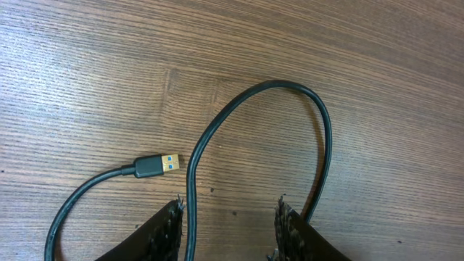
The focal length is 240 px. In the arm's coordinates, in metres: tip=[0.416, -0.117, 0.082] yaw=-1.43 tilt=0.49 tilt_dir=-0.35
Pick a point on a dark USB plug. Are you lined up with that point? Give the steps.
Dark USB plug: at (158, 164)
Where the gripper would land: (202, 170)
Gap right in the image ≈ -0.032 m
Gap up in the image ≈ 0.007 m
Image right, in the arm's axes = (cos(yaw), sin(yaw)) = (cos(-1.43), sin(-1.43)) = (0.140, -0.990)
Image up, in the arm's axes = (-sin(yaw), cos(yaw)) = (0.990, 0.140)
Move = gap right × image right + gap up × image up = -0.032 × (0.140, -0.990) + 0.007 × (0.990, 0.140) = (0.002, 0.033) m
Goal = tip + move = (0.416, -0.117) + (0.002, 0.033) = (0.418, -0.084) m
Distance to move = √(0.002² + 0.033²) = 0.033 m
Lined up (within 0.02 m)? 0.033 ≥ 0.02, so no
